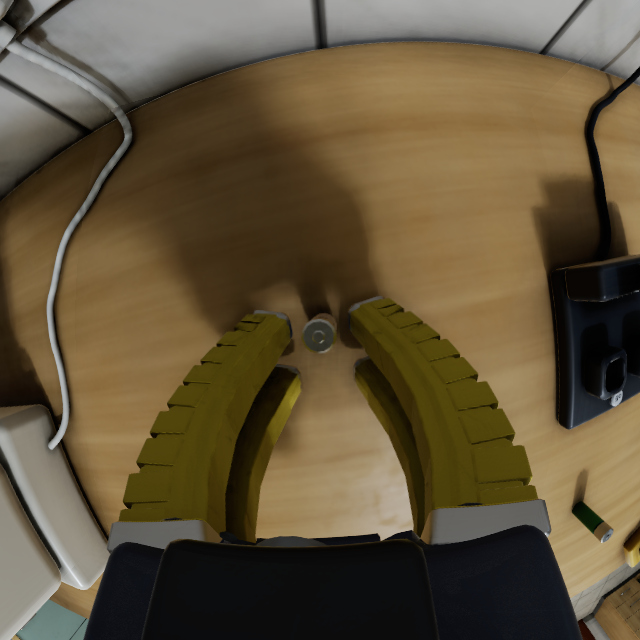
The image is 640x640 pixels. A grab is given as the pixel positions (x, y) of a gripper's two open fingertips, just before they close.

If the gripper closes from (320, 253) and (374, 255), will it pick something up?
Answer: No

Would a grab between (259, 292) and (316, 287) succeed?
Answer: No

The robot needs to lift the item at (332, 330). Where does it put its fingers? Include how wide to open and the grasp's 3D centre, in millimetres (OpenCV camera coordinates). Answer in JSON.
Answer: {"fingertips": [[288, 314], [354, 345]], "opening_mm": 36, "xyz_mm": [1, 5, 153]}

